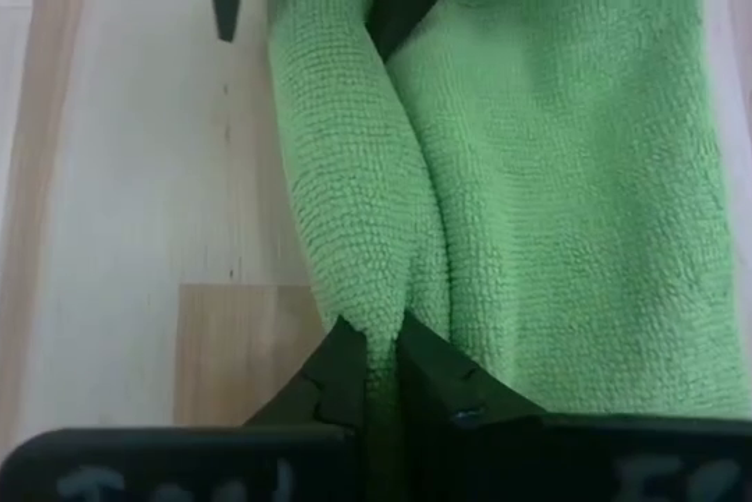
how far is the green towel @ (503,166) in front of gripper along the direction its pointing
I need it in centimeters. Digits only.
2.1
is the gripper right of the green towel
No.
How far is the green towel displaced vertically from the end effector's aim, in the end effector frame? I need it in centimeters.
3.6 up
